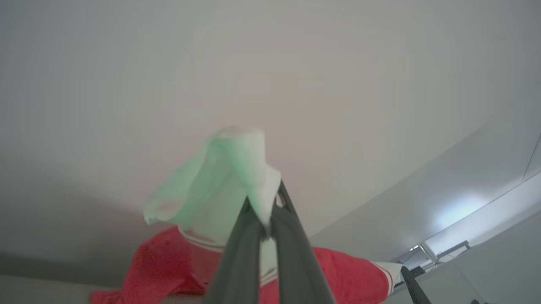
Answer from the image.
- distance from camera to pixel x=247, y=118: 282 mm.
